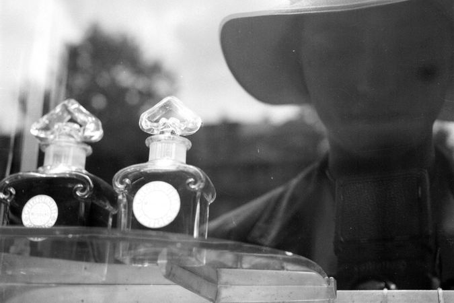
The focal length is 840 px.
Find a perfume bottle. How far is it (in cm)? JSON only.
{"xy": [166, 177], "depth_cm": 52.0}
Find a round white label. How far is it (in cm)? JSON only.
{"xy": [156, 204], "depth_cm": 51.3}
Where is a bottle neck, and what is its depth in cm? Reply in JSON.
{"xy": [64, 155], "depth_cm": 56.3}
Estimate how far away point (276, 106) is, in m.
0.595
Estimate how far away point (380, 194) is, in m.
0.554
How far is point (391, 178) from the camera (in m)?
0.555
